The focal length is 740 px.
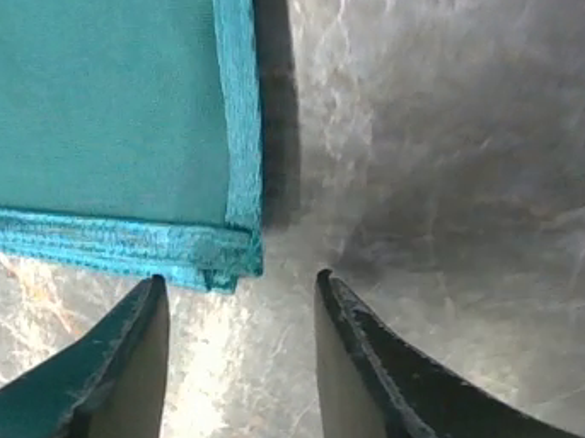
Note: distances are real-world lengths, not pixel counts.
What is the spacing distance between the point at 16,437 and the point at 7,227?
4.73 inches

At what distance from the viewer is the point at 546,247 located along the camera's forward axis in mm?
136

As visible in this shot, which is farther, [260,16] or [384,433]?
[260,16]

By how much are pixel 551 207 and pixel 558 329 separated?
2.6 cm

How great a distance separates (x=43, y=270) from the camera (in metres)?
0.189

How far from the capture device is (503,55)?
12.4cm

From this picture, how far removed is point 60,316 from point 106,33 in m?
0.083

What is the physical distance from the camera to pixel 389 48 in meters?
0.130

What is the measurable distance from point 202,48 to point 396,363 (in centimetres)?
7.4

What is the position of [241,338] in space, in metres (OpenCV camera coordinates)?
(-0.012, 0.028, 0.174)

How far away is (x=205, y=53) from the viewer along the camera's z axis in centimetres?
14.2

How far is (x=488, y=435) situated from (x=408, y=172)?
0.072 metres

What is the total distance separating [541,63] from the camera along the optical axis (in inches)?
4.81

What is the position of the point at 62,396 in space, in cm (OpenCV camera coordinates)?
(-2.7, 2.1, 8.6)

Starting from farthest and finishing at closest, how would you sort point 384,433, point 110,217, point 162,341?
point 110,217, point 162,341, point 384,433

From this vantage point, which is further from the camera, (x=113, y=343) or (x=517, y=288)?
(x=517, y=288)

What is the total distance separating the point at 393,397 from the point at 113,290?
4.35 inches

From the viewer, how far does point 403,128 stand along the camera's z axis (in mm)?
136

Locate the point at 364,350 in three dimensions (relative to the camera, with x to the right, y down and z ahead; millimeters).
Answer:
(10, 18, 104)

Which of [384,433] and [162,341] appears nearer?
[384,433]

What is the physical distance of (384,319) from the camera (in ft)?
0.512

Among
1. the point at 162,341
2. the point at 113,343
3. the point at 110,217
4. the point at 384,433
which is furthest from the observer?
the point at 110,217

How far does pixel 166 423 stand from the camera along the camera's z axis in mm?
198
